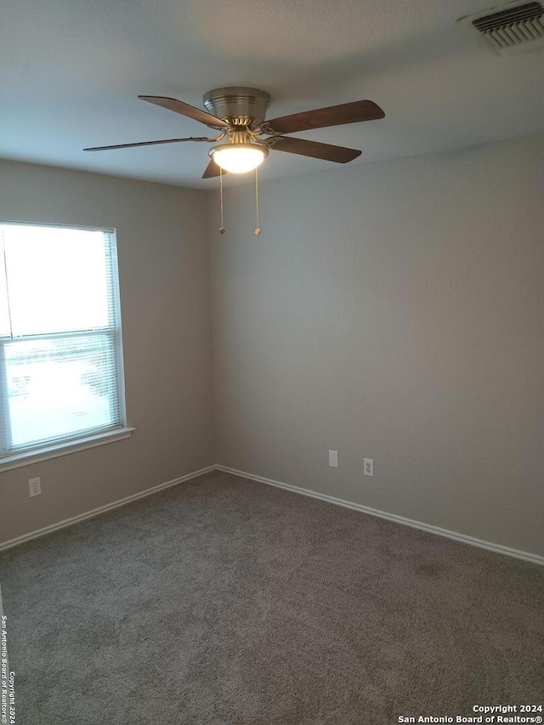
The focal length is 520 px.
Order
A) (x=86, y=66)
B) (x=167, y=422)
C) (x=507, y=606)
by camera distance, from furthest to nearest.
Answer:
(x=167, y=422)
(x=507, y=606)
(x=86, y=66)

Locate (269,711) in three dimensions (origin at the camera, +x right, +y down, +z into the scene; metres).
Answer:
(-0.01, 1.31, 1.96)

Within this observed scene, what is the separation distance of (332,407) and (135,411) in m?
1.46

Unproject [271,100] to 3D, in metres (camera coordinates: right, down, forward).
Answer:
(0.00, -1.05, 2.09)

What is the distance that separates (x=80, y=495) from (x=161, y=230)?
6.57ft

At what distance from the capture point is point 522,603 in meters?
2.57

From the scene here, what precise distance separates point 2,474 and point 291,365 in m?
2.04

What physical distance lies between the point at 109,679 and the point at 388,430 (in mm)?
2135

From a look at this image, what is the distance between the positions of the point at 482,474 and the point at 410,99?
211cm

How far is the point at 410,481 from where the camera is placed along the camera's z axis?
11.2 feet

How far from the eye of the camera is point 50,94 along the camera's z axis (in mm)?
1984

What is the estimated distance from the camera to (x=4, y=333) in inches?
124

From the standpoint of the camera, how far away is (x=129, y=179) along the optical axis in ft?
12.2

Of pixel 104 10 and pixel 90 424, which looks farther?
pixel 90 424

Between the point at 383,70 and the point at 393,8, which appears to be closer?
the point at 393,8

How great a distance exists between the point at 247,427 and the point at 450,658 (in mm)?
2393

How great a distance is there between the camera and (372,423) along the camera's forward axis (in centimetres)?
354

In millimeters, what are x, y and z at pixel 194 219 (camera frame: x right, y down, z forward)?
(-625, -1148, 4199)

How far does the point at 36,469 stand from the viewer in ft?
10.9

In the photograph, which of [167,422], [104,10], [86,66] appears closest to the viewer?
[104,10]

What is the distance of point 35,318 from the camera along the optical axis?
3297 mm

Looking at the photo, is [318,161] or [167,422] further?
[167,422]

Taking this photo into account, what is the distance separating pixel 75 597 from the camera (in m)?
2.71
